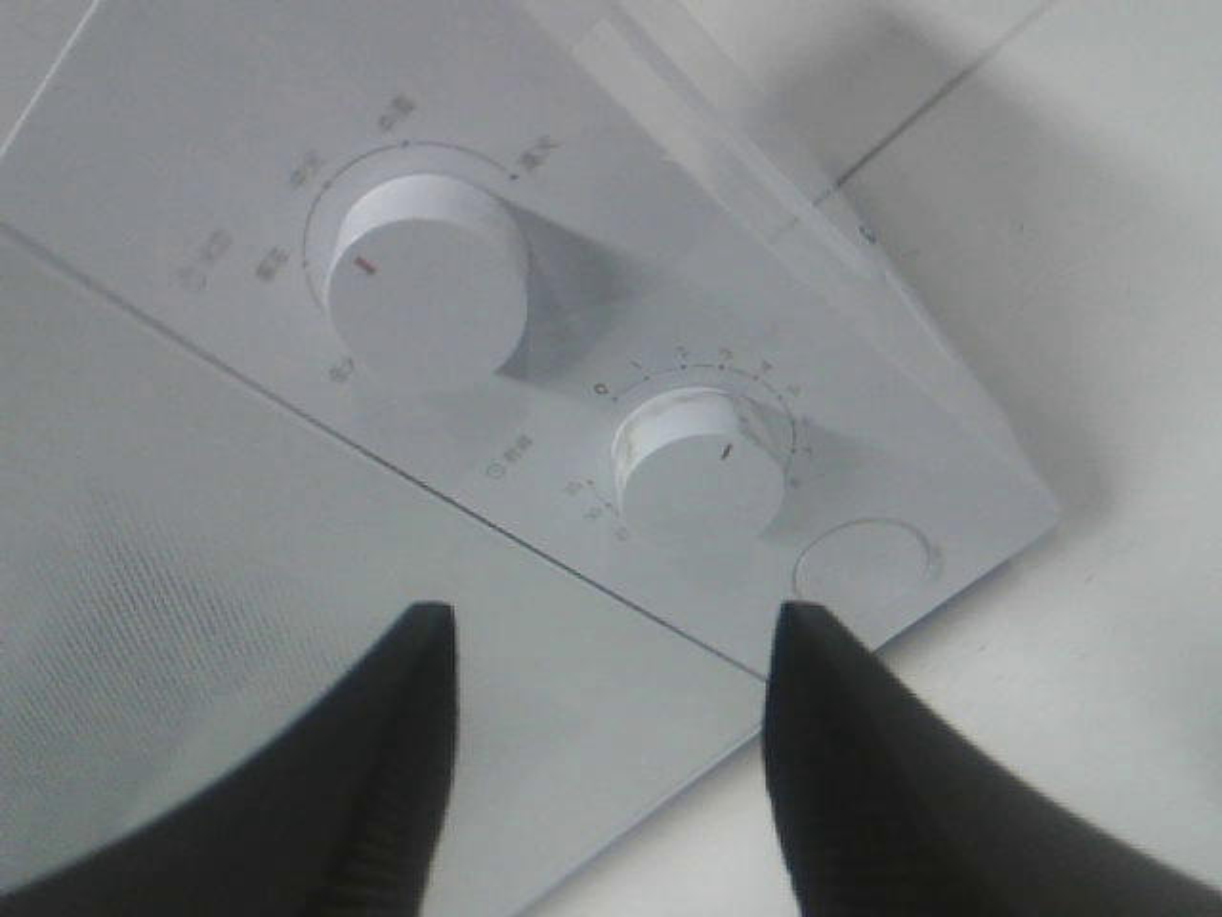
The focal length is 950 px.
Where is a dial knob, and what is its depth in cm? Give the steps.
Location: (430, 262)
Edges: (426, 174), (426, 388)
Apparent size = 388 - 174 = 214 px
True size ≈ 4.0 cm
Depth = focal length * true size / apparent size = 950 * 4.0 / 214 = 17.8 cm
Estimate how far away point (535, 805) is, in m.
0.294
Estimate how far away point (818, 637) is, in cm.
10.9
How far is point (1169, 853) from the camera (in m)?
0.201
